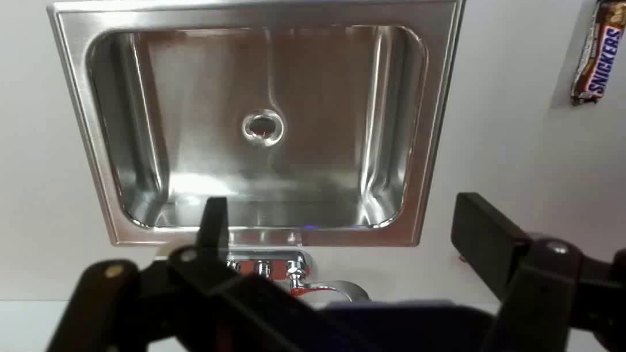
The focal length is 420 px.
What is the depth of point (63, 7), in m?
0.487
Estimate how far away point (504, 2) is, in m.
0.470
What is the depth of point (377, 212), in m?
0.670
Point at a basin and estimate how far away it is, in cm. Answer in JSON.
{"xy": [261, 101], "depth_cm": 65.3}
